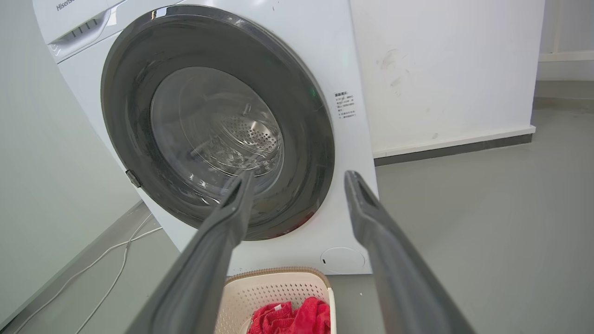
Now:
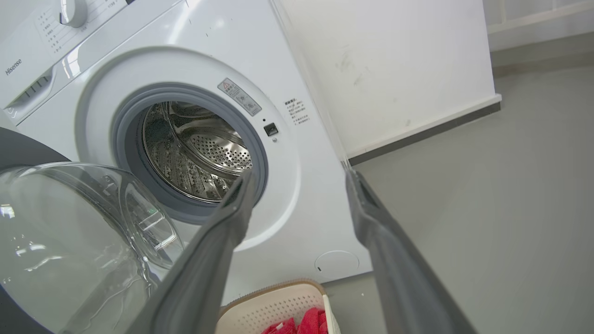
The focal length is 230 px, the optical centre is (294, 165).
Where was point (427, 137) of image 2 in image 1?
[451, 154]
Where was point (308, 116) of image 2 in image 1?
[355, 112]
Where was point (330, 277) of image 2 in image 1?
[334, 271]
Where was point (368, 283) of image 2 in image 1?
[368, 282]
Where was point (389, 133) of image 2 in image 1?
[413, 142]
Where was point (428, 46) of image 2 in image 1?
[475, 62]
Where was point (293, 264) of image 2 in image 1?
[299, 251]
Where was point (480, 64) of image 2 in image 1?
[523, 91]
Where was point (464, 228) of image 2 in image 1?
[473, 252]
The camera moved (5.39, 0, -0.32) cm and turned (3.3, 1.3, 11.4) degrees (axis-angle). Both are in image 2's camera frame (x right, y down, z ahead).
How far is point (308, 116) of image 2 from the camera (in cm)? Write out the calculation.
Same point in image 1: (355, 112)
Lens distortion: small
Corrected for the turn = (355, 112) rotated by (-3.3, -1.3, -11.4) degrees = (339, 116)
Disparity in x = 339 - 308 = 31 px
Pixels from centre = 339 - 294 = 45 px
Depth = (focal length * move right - pixels from centre * move ahead) / disparity = (230 * 5.39 - 45 * (-0.32)) / 31 = (1239.7 - (-14.4)) / 31 = 1254.1 / 31 = 40.5 cm
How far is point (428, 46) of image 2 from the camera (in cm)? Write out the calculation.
Same point in image 1: (475, 62)
Lens distortion: too large to triangulate
Depth by eye: about 85.5 cm
